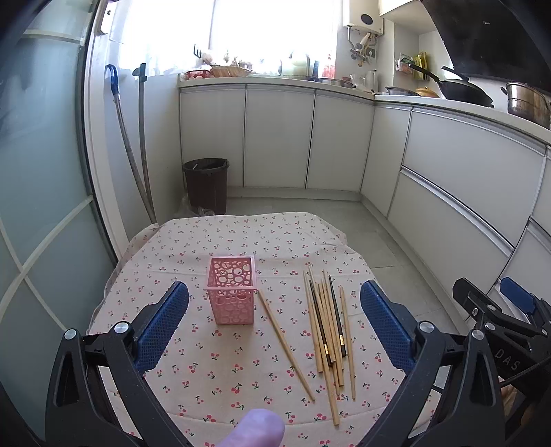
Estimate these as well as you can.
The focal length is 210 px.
estimated depth of the point at (x=365, y=317) - 35.8 cm
farther target (the point at (x=399, y=356), the point at (x=321, y=169)) - the point at (x=321, y=169)
true distance the point at (x=356, y=99) to the point at (x=365, y=317) - 124.0 cm
proximity winner the point at (x=163, y=225) vs the point at (x=292, y=92) - the point at (x=163, y=225)
